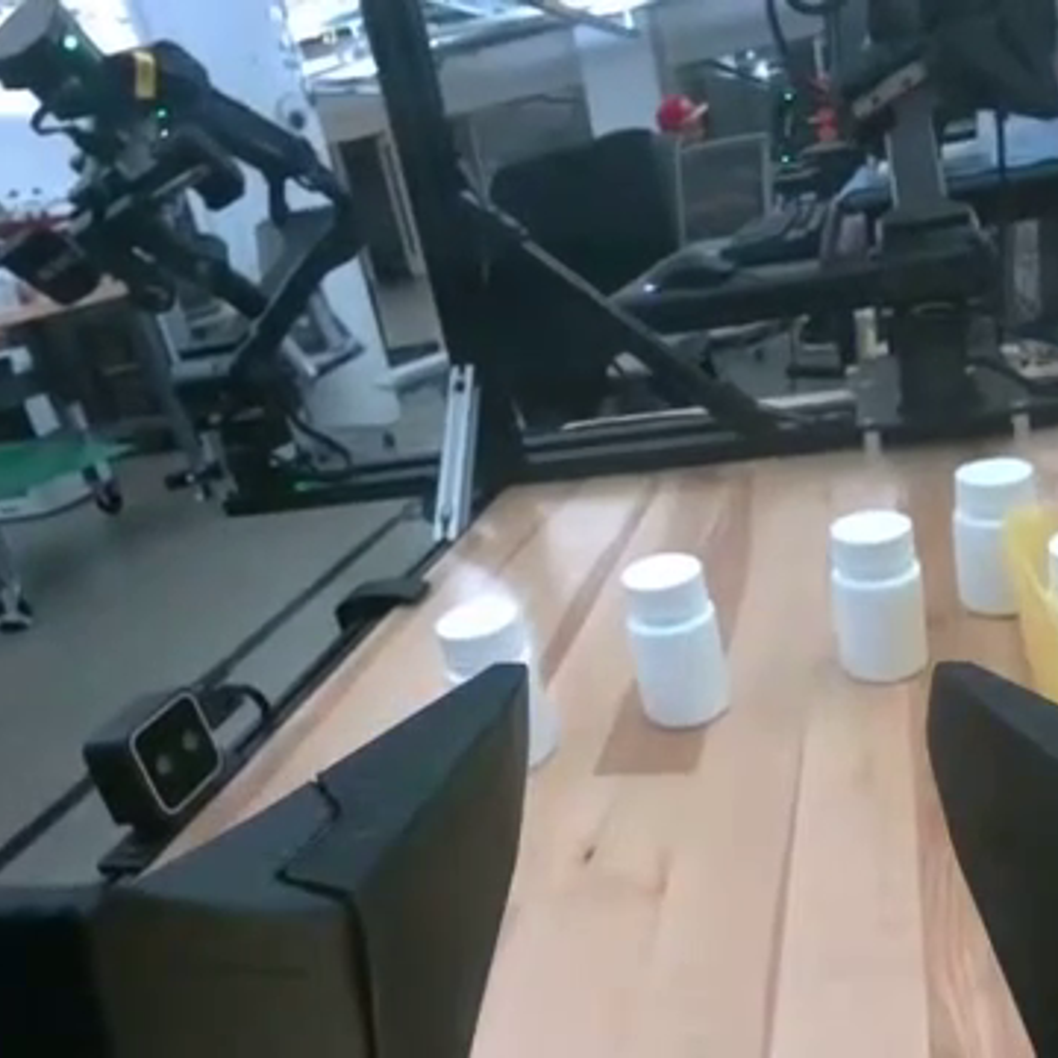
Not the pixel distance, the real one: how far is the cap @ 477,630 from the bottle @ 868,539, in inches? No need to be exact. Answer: Just about 7 inches.
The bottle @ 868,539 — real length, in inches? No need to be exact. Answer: That's around 3 inches.
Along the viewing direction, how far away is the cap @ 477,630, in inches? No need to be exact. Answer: 16 inches, roughly.
